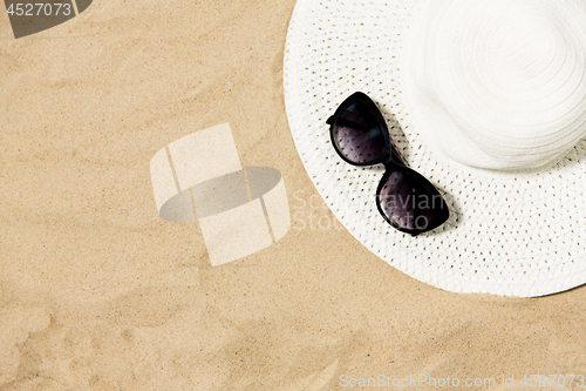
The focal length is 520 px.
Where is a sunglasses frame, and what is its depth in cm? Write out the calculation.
Location: (388, 163)
Edge pixels: (343, 101), (435, 228)
Size in the image = √((435 - 343)² + (228 - 101)²) = 157 px
Actual size ≈ 13.3 cm
Distance from the camera = focal length · actual size / size in the image = 520 · 13.3 / 157 = 44.1 cm
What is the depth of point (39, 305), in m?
0.54
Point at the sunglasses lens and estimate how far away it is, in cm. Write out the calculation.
Location: (411, 202)
Edge pixels: (383, 180), (442, 223)
Size in the image = √((442 - 383)² + (223 - 180)²) = 73 px
Actual size ≈ 6.3 cm
Distance from the camera = focal length · actual size / size in the image = 520 · 6.3 / 73 = 44.9 cm
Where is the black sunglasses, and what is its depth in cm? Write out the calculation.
Location: (397, 177)
Edge pixels: (340, 105), (431, 229)
Size in the image = √((431 - 340)² + (229 - 105)²) = 154 px
Actual size ≈ 13.3 cm
Distance from the camera = focal length · actual size / size in the image = 520 · 13.3 / 154 = 44.9 cm
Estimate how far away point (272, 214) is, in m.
0.53
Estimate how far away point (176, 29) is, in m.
0.53
